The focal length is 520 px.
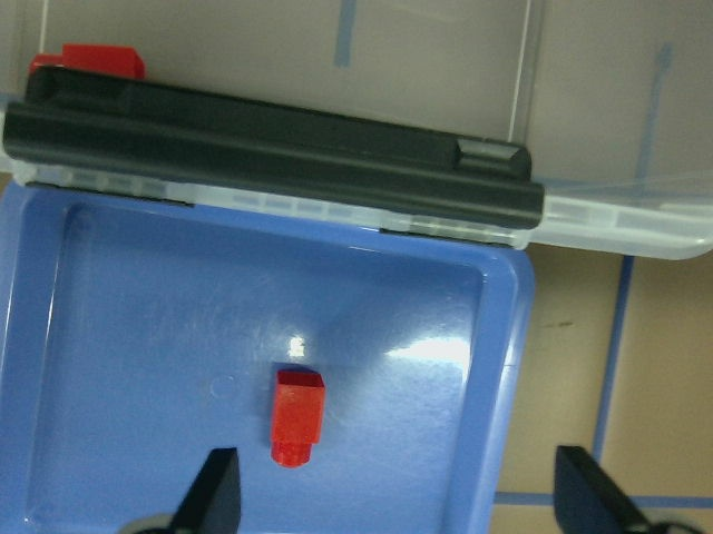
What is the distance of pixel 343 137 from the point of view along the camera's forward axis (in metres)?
0.183

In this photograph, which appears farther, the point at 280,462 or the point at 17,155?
the point at 280,462

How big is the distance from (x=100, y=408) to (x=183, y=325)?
0.245 ft

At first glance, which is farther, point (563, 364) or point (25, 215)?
point (563, 364)

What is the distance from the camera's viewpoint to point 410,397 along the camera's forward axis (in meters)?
0.375

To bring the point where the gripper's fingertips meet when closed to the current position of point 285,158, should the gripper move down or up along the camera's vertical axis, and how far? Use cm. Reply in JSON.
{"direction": "up", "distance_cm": 9.5}

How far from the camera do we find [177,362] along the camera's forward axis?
34.1 cm

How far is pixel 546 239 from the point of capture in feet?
0.676

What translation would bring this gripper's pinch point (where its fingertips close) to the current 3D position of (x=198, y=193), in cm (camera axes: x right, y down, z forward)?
(-6.8, -8.4, 1.7)

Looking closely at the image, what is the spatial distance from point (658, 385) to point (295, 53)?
0.377 metres

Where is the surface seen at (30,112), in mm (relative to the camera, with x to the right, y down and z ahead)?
(-101, -47, 157)

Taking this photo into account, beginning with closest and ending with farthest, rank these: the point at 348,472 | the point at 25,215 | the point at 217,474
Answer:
the point at 217,474, the point at 25,215, the point at 348,472

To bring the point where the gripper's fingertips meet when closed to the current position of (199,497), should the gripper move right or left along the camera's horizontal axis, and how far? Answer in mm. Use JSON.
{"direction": "left", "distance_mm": 49}

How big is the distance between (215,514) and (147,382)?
0.795ft

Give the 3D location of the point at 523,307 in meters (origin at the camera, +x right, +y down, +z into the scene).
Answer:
(0.112, 0.029, 0.358)

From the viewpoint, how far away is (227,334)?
346 millimetres

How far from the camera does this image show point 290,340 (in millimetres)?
355

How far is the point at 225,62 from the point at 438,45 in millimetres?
143

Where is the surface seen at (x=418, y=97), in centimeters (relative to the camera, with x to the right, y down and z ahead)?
(3.9, -11.6, 35.4)

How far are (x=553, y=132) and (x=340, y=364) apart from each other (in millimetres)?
228

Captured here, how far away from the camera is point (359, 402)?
0.368m

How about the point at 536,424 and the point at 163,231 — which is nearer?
the point at 163,231

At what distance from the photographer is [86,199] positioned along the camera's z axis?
0.320m

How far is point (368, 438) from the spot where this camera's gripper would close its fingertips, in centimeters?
22.2

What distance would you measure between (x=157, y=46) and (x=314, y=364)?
0.752 feet

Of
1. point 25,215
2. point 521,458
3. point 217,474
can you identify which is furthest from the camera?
point 521,458

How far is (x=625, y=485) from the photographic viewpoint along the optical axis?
16.42 inches
